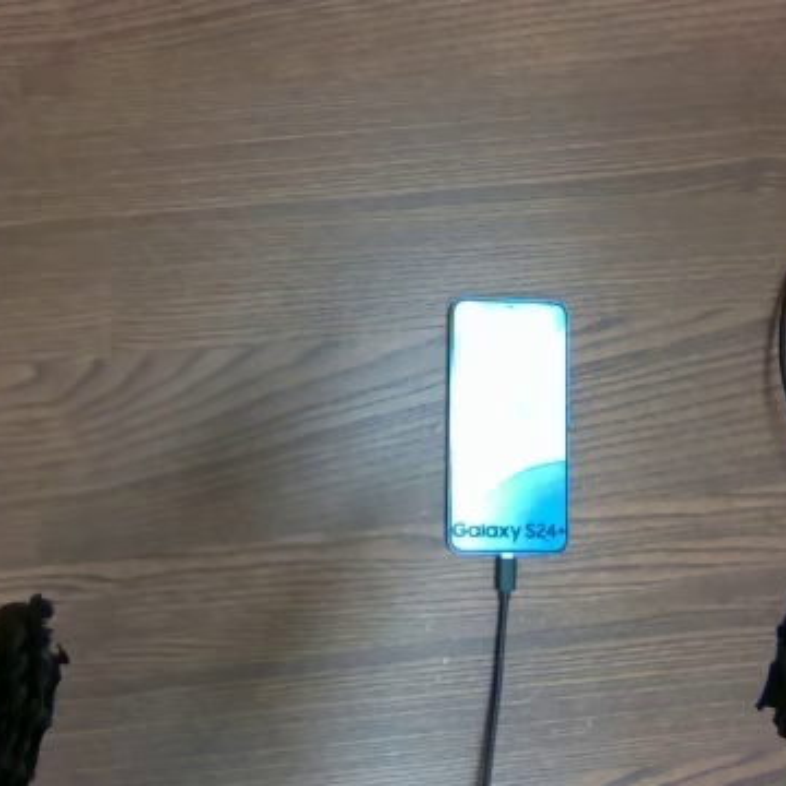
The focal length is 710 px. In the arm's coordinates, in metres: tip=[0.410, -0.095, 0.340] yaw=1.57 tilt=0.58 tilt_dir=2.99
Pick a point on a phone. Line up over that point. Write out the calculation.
Phone: pixel (509, 335)
Spot straight below the gripper: (331, 516)
Error right in the image ≈ 0.109 m
Error up in the image ≈ 0.114 m
Image right, in the arm's axes = (cos(yaw), sin(yaw)) = (cos(1.57), sin(1.57)) = (0.001, 1.000)
Image up, in the arm's axes = (-sin(yaw), cos(yaw)) = (-1.000, 0.001)
Move = error right · image right + error up · image up = 0.109 · (0.001, 1.000) + 0.114 · (-1.000, 0.001) = (-0.114, 0.109) m
Target = tip + move = (0.410, -0.095) + (-0.114, 0.109) = (0.296, 0.014) m
Length of the move = √((-0.114)² + 0.109²) = 0.158 m
Already lined up (within 0.02 m)? 0.158 ≥ 0.02, so no
